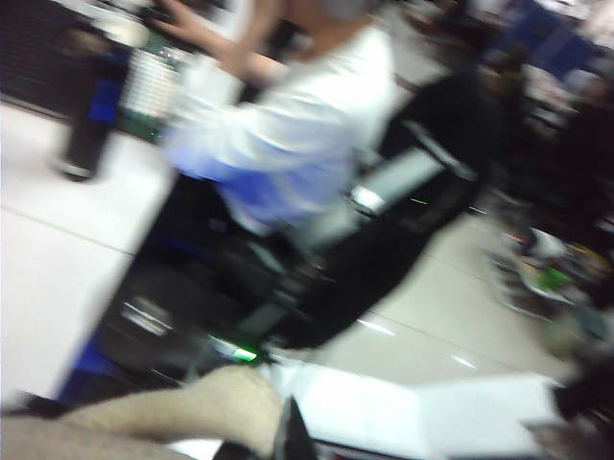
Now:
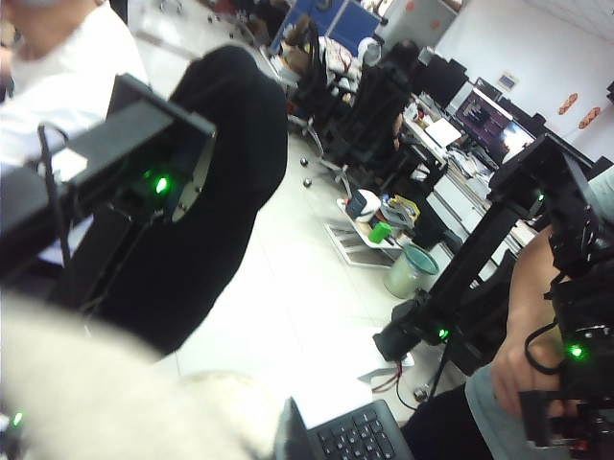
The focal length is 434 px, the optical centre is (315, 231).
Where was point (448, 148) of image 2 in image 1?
out of view
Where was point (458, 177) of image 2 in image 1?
out of view
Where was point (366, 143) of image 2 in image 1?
[553, 181]
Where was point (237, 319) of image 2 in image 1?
[382, 331]
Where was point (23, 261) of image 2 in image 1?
moved
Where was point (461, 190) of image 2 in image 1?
out of view
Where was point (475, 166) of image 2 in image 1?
out of view
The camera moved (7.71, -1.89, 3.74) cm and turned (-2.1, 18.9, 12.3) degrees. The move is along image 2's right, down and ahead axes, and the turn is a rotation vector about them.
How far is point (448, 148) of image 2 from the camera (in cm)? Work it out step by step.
Same point in image 1: out of view, so can't triangulate
Depth by eye ≈ 308.8 cm
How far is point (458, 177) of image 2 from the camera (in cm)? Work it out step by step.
Same point in image 1: out of view, so can't triangulate
Depth by eye ≈ 278.3 cm
